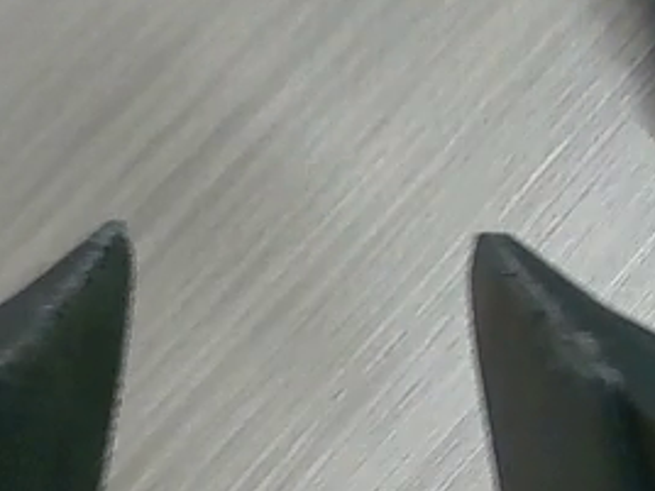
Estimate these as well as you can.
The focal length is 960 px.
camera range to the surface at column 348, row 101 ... 40.0 centimeters.
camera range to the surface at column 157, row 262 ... 39.9 centimeters.
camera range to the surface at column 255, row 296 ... 39.9 centimeters.
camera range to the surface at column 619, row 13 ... 40.0 centimeters.
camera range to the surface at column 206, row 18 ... 40.0 centimeters.
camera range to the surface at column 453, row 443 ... 39.9 centimeters.
